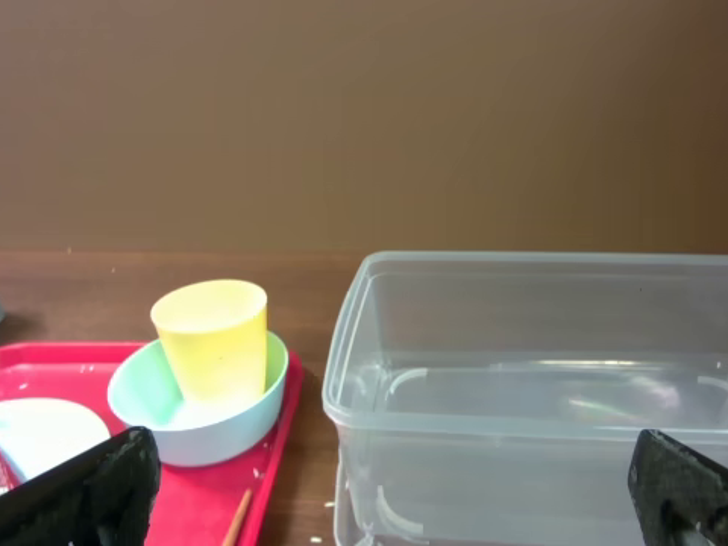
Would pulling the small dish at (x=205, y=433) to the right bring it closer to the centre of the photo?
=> yes
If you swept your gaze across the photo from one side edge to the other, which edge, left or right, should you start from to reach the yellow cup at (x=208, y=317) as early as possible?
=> left
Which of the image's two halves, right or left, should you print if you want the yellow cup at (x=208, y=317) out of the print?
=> right
